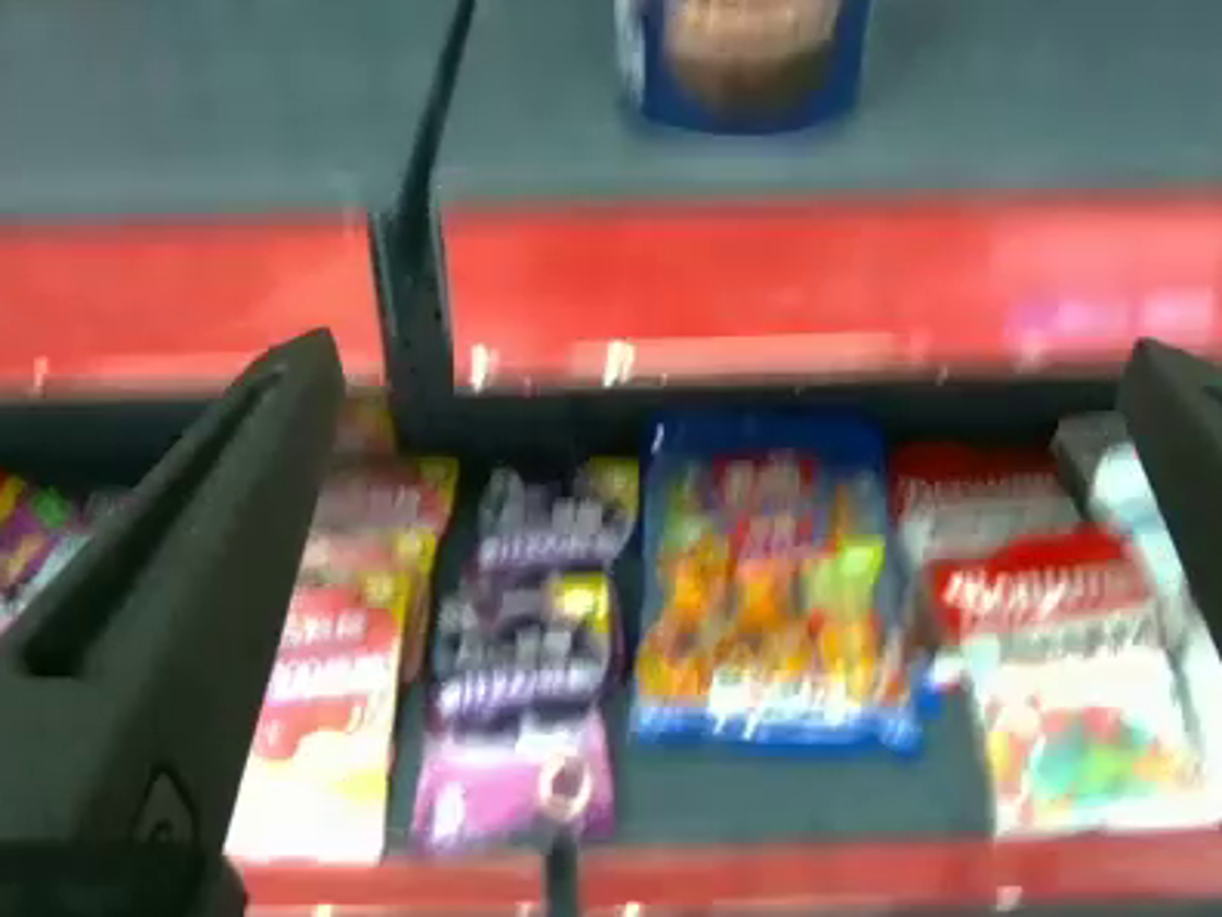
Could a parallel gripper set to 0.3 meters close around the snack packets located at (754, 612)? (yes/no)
Yes.
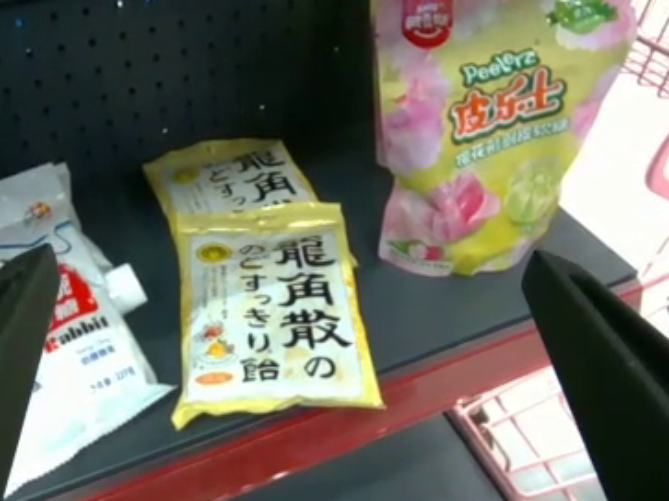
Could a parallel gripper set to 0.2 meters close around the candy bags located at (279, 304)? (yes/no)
Yes.
